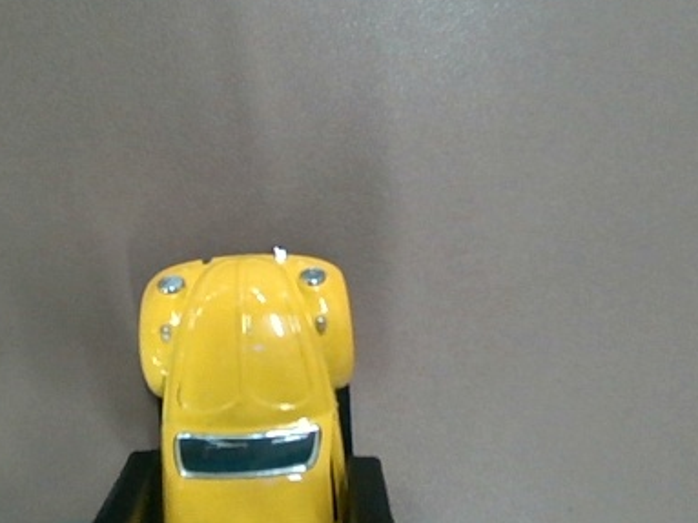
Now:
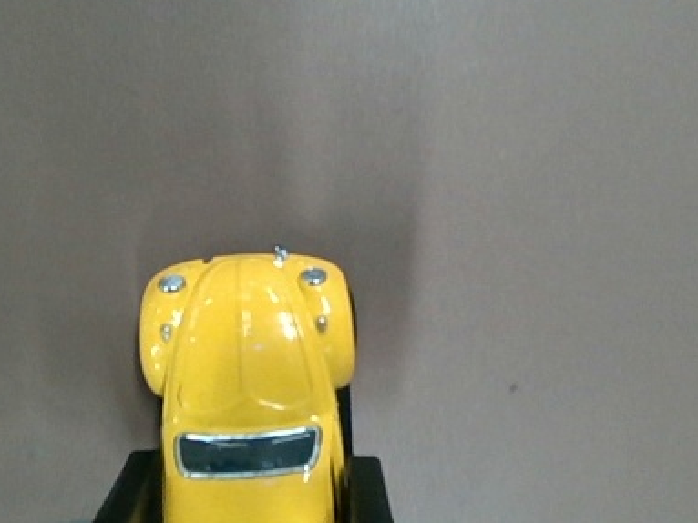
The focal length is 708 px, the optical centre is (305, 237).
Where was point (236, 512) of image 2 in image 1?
moved
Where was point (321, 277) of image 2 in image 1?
moved
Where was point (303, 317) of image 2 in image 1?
moved
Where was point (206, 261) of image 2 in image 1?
moved
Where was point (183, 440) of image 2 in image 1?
moved
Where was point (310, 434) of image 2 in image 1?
moved
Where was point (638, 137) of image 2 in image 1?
out of view
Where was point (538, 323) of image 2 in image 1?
out of view
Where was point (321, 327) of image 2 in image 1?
moved
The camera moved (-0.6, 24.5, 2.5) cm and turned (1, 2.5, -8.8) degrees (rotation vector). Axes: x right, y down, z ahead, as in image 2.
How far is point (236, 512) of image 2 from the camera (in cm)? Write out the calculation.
Match in image 1: it moved, so can't triangulate
Depth by eye: about 13.8 cm
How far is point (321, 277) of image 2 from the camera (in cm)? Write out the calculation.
Match in image 1: it moved, so can't triangulate
Depth by eye: about 15.3 cm
